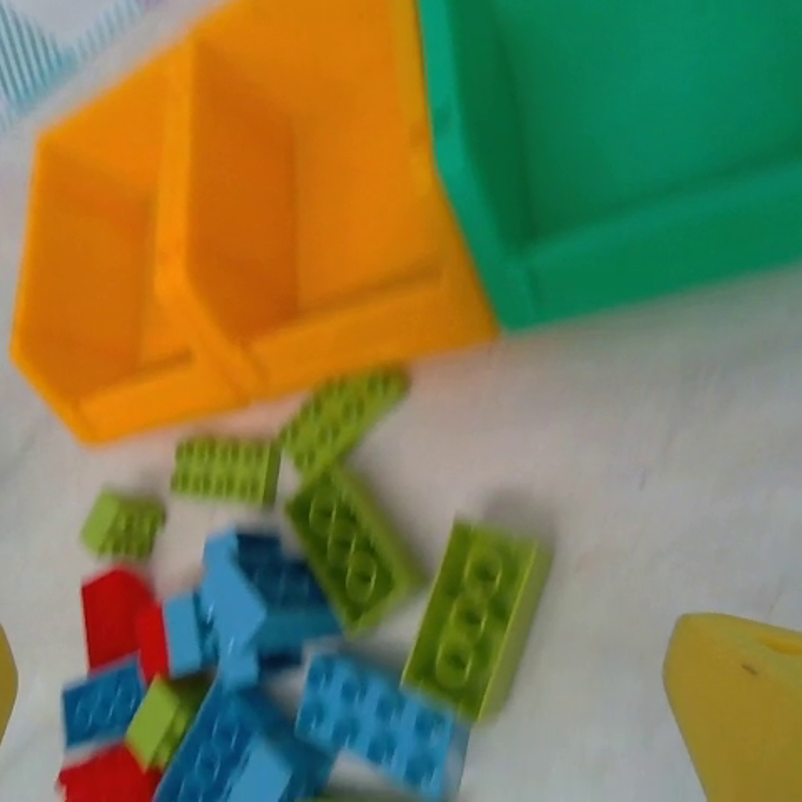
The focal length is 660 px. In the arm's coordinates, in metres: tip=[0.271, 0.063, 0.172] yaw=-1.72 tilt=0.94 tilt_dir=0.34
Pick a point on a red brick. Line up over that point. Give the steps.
Red brick: at (117, 610)
Spot straight below the gripper: (598, 634)
Error right in the image ≈ -0.225 m
Error up in the image ≈ 0.013 m
Image right, in the arm's axes = (cos(yaw), sin(yaw)) = (cos(-1.72), sin(-1.72)) = (-0.149, -0.989)
Image up, in the arm's axes = (-sin(yaw), cos(yaw)) = (0.989, -0.149)
Move = error right × image right + error up × image up = -0.225 × (-0.149, -0.989) + 0.013 × (0.989, -0.149) = (0.046, 0.221) m
New position = tip + move = (0.271, 0.063) + (0.046, 0.221) = (0.317, 0.284) m
Distance to move = √(0.046² + 0.221²) = 0.226 m
Already lined up (within 0.02 m)? 0.226 ≥ 0.02, so no
